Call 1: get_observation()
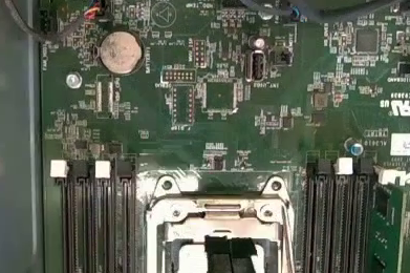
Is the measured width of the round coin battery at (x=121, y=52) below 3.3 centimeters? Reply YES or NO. YES
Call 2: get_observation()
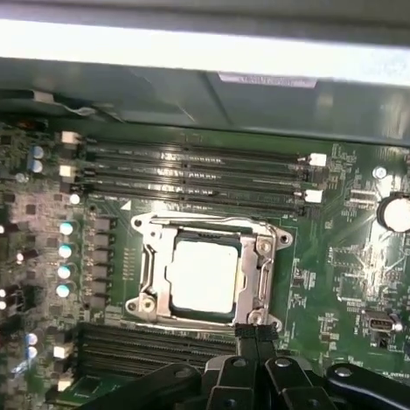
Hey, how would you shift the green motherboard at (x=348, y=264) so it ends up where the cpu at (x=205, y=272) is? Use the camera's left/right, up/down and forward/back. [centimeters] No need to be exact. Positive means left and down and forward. 9, 1, 0
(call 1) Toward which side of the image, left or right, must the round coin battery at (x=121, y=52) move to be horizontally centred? right
